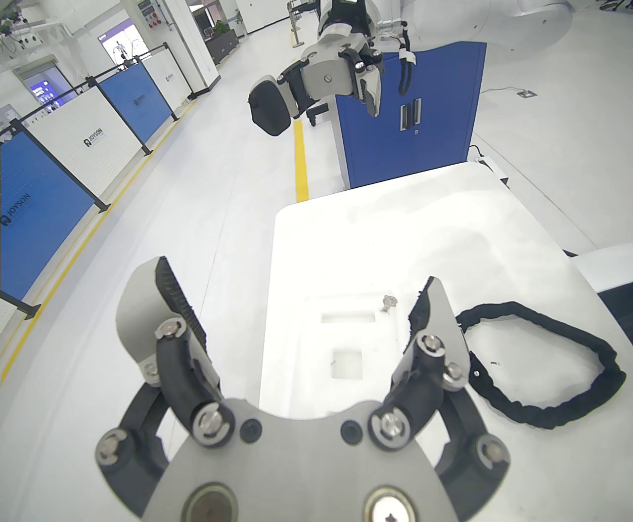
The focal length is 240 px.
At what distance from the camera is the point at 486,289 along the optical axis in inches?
16.57

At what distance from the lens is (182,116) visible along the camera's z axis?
4.45m

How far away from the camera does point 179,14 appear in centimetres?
422.8

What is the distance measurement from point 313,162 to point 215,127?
2.23m

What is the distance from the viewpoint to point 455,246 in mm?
496

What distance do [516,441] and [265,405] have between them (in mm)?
356

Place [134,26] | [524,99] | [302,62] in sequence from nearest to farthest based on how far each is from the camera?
[302,62] → [524,99] → [134,26]

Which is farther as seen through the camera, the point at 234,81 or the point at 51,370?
the point at 234,81

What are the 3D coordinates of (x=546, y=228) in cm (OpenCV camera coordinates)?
(119.5, -18.3, 108.9)

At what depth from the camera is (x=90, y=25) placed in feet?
12.60

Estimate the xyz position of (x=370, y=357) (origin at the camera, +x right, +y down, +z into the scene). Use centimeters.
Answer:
(10.8, 14.8, 37.7)

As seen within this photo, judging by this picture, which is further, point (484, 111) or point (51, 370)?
point (484, 111)

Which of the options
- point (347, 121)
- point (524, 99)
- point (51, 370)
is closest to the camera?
point (347, 121)

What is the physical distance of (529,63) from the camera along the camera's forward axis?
2.14 metres

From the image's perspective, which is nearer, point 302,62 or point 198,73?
point 302,62

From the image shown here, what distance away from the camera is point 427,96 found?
972 mm

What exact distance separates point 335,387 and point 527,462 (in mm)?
262

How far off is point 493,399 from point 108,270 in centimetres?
253.7

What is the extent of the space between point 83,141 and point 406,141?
3532 millimetres

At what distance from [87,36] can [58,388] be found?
6.32m

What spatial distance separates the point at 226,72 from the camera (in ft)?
19.42

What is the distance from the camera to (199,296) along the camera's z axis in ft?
4.76

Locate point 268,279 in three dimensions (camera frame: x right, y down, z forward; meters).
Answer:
(-0.200, 0.082, 1.370)
